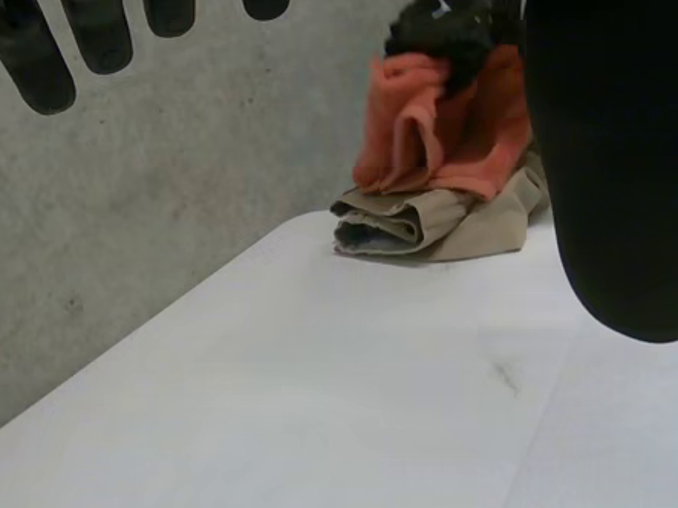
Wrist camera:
### I need to know which of the surface at column 121, row 348 and the surface at column 296, row 208 is farther from the camera.
the surface at column 296, row 208

### Give me the depth of the surface at column 309, row 121. Measure in m.
1.099 meters

### Tell me how far it is between the beige cloth near column 449, row 224 and the orange towel near column 436, row 126. Measure in m.
0.108 meters

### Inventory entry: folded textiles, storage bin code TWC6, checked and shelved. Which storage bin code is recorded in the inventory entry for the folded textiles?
The recorded storage bin code is TWC6.

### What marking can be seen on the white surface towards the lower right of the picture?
A faint dark smudge

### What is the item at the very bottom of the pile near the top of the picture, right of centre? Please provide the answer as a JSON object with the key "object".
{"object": "folded beige cloth"}

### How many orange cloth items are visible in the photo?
There is one orange cloth item visible.

